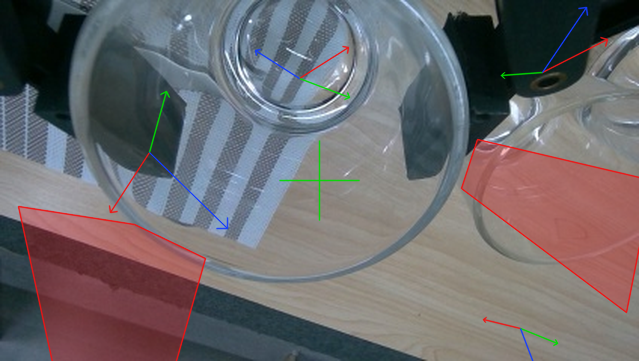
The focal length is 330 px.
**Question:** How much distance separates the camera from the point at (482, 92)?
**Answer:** The point at (482, 92) sits about 67 mm away.

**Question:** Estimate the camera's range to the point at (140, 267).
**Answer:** Approximately 1115 mm.

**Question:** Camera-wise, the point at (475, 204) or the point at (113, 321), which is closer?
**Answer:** It looks like the point at (475, 204) is nearer.

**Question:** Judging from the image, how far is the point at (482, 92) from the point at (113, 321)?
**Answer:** Estimated: 1589 mm.

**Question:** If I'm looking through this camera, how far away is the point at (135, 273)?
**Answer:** 1131 mm.

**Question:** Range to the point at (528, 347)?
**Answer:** Maybe 306 mm.

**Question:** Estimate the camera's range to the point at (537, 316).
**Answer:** Approximately 282 mm.

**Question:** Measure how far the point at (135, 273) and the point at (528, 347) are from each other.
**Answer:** My estimate is 1192 mm.

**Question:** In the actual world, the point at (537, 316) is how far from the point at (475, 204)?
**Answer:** Just about 236 mm.

